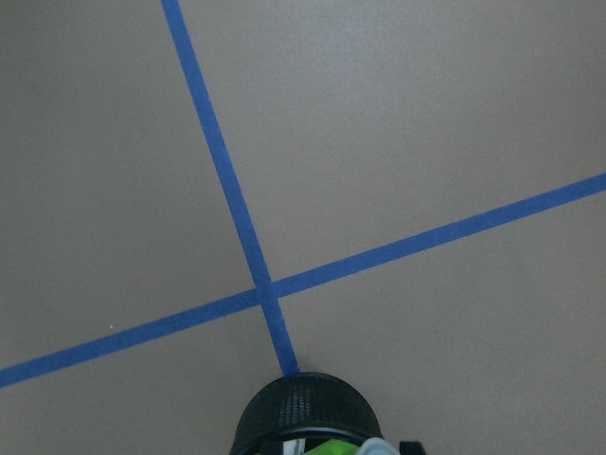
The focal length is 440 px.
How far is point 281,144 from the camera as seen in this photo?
261mm

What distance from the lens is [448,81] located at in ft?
0.874

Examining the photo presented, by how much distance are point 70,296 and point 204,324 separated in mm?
78

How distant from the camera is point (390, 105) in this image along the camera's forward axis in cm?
26.4

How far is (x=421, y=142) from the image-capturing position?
0.860 ft

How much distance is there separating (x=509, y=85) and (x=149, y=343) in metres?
0.263

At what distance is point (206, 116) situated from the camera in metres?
0.262

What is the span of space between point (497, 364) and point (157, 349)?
0.194 metres

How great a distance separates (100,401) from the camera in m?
0.245

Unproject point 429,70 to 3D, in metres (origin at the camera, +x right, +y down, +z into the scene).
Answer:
(0.077, -0.095, 0.267)

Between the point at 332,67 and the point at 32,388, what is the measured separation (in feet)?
0.833

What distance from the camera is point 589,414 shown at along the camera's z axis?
0.248 metres

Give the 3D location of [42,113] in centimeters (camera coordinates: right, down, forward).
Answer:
(-15.6, -6.7, 26.1)

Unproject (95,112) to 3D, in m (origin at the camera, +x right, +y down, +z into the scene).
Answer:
(-0.125, -0.068, 0.261)

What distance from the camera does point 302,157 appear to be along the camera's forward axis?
0.854ft

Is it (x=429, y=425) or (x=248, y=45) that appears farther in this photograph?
(x=248, y=45)

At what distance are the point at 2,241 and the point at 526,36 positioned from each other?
0.338 metres

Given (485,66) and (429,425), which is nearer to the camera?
(429,425)

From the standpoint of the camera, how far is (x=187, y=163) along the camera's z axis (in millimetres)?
259

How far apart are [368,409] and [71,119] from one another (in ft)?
0.783
